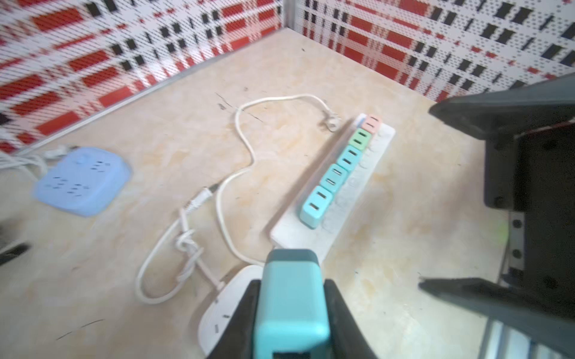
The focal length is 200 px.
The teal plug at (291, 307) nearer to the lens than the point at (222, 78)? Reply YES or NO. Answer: YES
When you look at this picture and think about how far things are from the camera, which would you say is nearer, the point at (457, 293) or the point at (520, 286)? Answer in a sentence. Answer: Measured from the camera, the closer of the point at (457, 293) and the point at (520, 286) is the point at (457, 293).
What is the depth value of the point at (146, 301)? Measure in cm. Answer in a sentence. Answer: The point at (146, 301) appears at a camera distance of 25.4 centimeters.
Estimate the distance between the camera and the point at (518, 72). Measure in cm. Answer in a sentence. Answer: The point at (518, 72) appears at a camera distance of 42.7 centimeters.
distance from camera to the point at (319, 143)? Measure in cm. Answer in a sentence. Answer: The estimated depth of the point at (319, 143) from the camera is 40.7 centimeters.
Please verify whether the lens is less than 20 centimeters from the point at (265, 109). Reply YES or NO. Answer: NO
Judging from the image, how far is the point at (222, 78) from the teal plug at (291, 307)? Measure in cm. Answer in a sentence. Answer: The point at (222, 78) and the teal plug at (291, 307) sit about 54.0 centimeters from each other.
